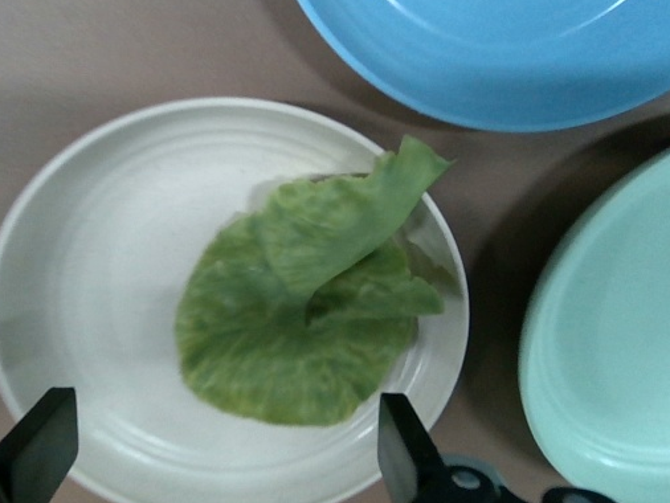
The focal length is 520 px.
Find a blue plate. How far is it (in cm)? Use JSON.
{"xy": [502, 15], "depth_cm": 18.9}
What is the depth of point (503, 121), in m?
0.18
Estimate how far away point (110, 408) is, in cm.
23.5
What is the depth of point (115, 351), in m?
0.23
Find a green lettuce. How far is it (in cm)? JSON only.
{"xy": [302, 303], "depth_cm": 21.3}
